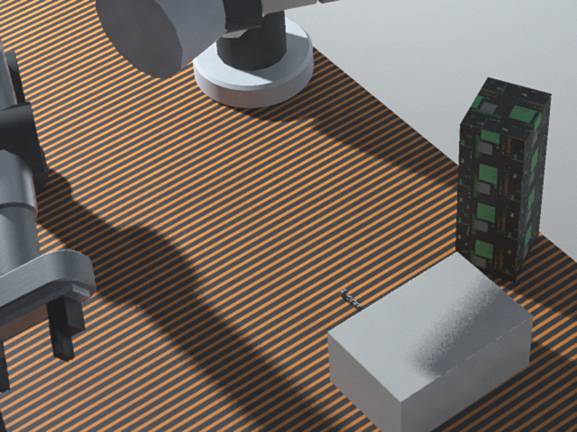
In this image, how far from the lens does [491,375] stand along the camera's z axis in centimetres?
151.3

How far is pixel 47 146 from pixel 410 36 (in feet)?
2.437

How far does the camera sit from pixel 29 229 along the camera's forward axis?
1276mm

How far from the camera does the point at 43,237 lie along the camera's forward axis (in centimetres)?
170.7

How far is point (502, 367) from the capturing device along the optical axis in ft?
4.980

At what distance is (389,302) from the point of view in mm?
1516

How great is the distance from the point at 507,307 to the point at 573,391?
10.9 cm

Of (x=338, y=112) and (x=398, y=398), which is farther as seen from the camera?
(x=338, y=112)

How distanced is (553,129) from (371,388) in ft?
2.611

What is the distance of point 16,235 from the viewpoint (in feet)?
4.155

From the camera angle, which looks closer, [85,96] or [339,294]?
[339,294]

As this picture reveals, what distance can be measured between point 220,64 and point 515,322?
53.5cm

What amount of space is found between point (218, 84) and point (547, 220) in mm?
669

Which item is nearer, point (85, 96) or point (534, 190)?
point (534, 190)

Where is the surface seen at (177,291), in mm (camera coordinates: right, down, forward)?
(-116, 79, 1643)

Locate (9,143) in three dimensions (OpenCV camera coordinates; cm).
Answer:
(-23.1, -6.0, 130.1)

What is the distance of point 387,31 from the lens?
2411 mm

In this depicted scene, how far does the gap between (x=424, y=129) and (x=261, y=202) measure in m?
0.778

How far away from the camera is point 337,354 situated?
150.1cm

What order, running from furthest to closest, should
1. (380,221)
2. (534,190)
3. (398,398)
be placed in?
(380,221), (534,190), (398,398)

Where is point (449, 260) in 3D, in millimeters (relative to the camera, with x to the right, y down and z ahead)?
(159, 44, 1551)

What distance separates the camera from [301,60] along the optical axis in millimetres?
1838

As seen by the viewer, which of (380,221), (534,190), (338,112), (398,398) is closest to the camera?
(398,398)
